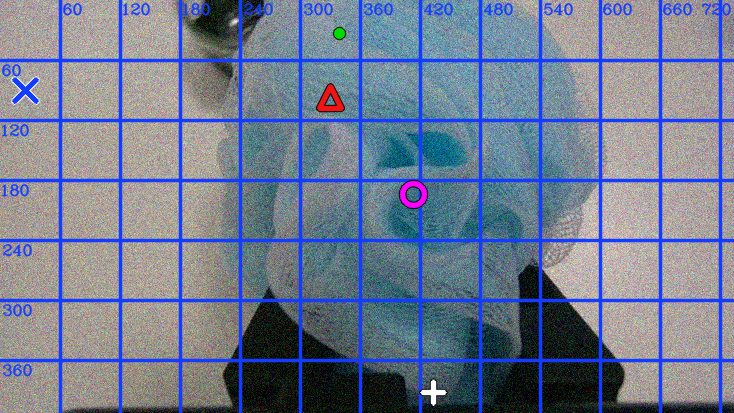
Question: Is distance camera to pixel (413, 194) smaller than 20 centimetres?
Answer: yes

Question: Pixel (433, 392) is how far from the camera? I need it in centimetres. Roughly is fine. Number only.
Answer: 8

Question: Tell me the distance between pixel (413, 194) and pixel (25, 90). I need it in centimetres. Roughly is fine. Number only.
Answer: 31

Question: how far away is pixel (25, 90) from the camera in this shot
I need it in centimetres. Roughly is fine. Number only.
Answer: 25

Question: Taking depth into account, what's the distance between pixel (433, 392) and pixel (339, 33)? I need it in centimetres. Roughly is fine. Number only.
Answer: 8

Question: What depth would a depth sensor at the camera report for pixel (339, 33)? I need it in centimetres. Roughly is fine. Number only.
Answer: 8

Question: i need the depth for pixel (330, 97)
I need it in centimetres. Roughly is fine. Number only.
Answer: 8

